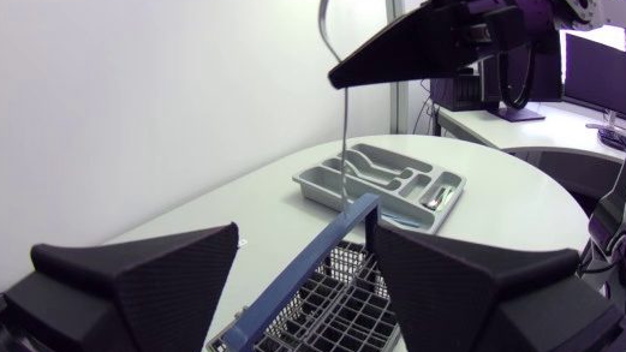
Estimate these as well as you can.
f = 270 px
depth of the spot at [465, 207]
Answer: I'd estimate 22.5 in.
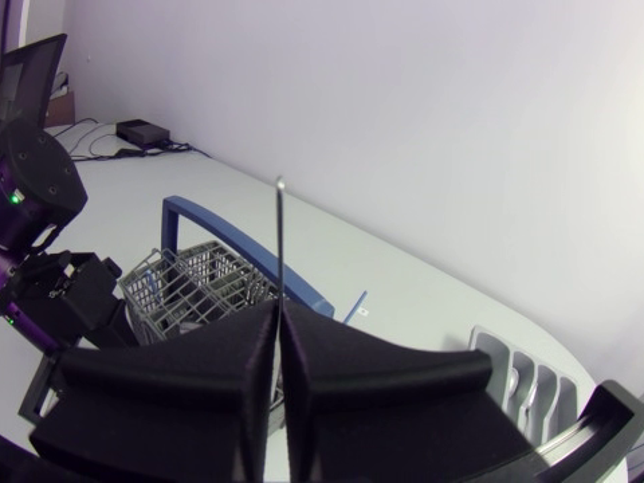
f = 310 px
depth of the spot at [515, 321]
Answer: I'd estimate 23.5 in.
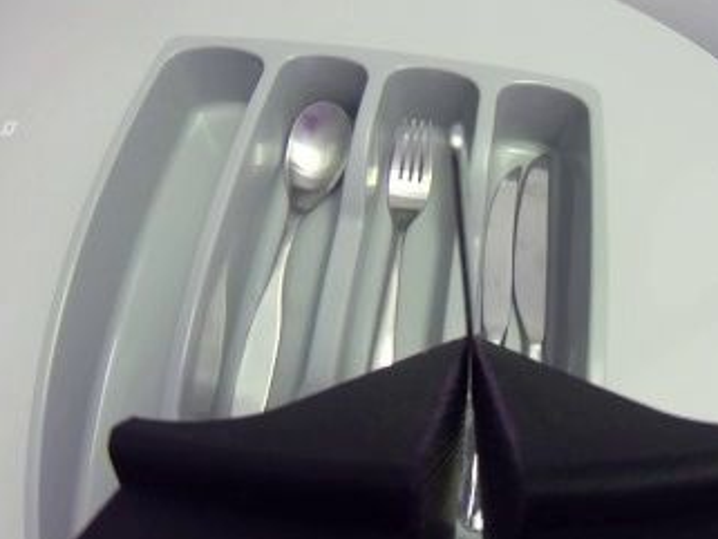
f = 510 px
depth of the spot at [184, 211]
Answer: I'd estimate 12.6 in.
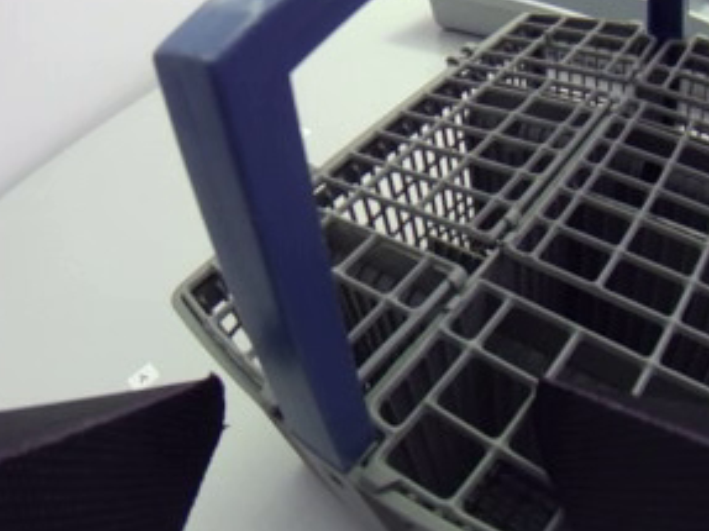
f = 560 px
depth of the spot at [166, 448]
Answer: I'd estimate 3.2 in.
